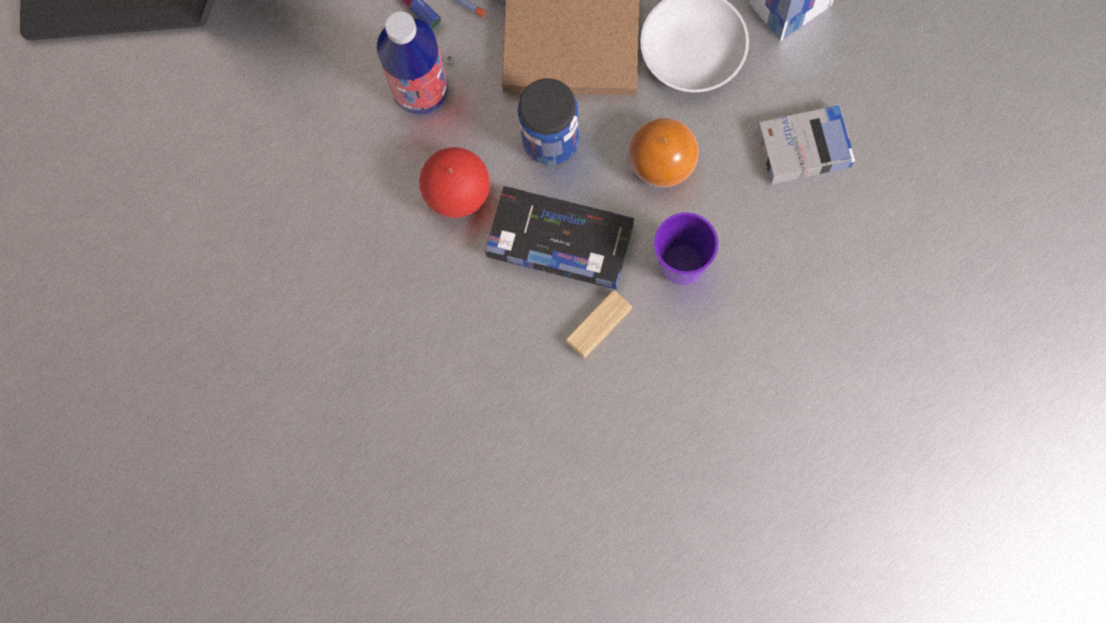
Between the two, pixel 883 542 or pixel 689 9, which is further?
pixel 689 9

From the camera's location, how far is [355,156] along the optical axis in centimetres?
180.1

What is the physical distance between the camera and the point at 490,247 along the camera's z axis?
1.74 m

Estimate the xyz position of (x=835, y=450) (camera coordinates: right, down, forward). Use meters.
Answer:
(0.301, 0.148, 1.711)

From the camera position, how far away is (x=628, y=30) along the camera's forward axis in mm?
1798

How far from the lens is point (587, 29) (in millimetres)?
1800

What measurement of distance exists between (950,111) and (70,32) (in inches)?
39.41

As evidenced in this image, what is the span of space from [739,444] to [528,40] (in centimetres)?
50.8

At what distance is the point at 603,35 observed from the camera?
5.899 feet

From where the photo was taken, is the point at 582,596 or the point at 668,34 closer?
the point at 582,596

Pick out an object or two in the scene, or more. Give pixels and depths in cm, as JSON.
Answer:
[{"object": "block", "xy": [599, 323], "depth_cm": 173.1}]

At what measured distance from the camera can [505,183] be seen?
1.79 metres

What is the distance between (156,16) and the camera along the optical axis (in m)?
1.83

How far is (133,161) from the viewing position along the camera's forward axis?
1808 mm

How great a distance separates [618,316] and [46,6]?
75.1cm

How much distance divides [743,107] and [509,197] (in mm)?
285

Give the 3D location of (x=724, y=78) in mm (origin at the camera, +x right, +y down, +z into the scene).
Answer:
(191, -259, 1786)
